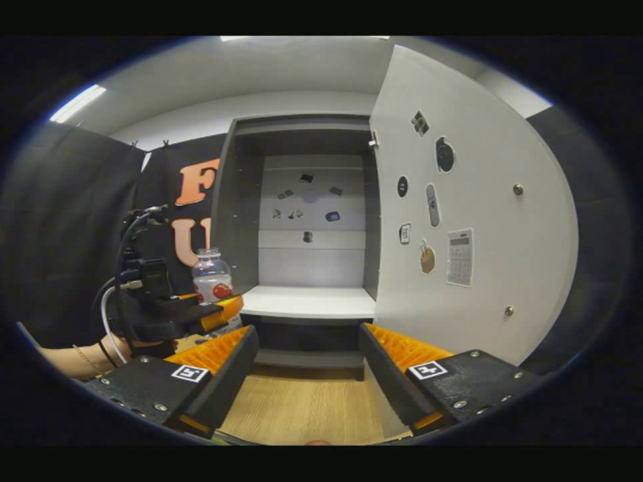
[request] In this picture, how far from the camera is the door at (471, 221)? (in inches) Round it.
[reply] Around 5 in
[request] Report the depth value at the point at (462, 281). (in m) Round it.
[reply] Around 0.14 m
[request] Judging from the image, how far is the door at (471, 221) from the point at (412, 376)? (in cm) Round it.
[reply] Around 13 cm
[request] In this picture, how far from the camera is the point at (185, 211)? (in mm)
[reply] Around 755 mm
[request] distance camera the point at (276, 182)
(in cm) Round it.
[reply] Around 61 cm
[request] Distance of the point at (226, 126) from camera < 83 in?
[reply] Yes
